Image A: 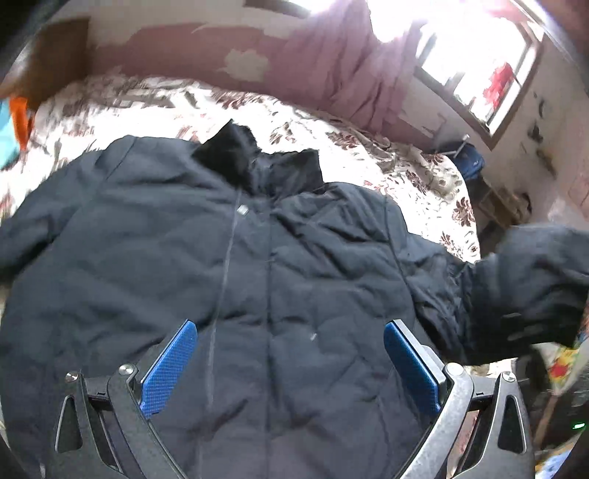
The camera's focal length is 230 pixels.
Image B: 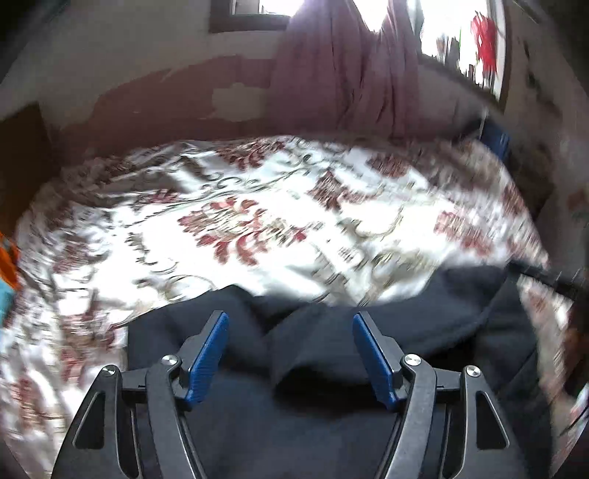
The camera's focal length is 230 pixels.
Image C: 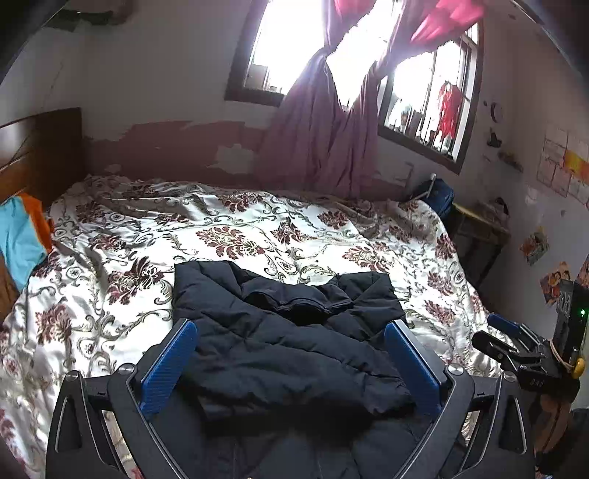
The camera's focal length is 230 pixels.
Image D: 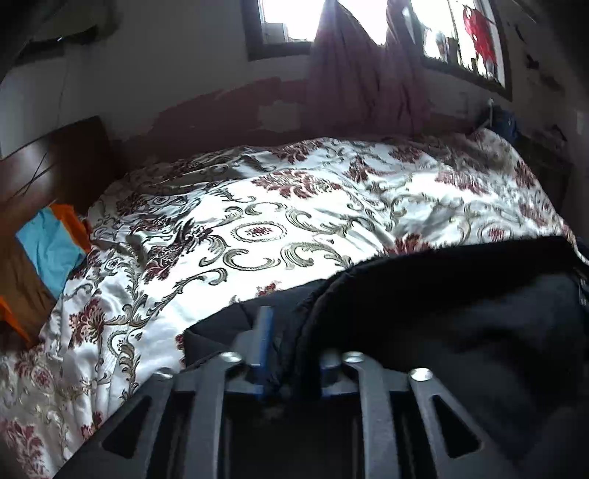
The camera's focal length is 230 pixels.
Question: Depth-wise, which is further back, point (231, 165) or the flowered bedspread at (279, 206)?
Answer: That's point (231, 165).

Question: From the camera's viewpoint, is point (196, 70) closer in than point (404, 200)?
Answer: no

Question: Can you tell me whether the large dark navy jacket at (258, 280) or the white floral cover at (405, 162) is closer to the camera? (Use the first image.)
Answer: The large dark navy jacket.

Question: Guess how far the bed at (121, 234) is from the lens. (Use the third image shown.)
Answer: 629 millimeters, roughly.

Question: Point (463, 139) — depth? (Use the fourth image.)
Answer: 816 millimeters from the camera.

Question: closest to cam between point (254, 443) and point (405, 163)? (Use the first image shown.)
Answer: point (254, 443)

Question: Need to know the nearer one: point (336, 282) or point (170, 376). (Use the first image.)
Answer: Point (170, 376) is nearer.

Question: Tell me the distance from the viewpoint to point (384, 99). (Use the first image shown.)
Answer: Point (384, 99) sits about 859 millimeters away.

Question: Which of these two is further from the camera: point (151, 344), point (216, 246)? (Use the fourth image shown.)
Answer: Point (216, 246) is deeper.

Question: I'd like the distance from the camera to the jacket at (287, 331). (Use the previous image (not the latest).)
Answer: It's roughly 365 millimeters from the lens.

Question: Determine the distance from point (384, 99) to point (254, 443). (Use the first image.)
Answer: Close to 1273 millimeters.

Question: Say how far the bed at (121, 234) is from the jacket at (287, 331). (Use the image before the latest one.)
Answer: I'd say 672 millimeters.

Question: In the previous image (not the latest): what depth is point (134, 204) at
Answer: Around 754 millimeters.

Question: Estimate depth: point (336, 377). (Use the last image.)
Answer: The camera is 78 millimeters from point (336, 377).

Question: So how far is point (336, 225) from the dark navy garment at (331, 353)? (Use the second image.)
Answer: ~303 millimeters

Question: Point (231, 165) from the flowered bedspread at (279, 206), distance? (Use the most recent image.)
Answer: Close to 472 millimeters.

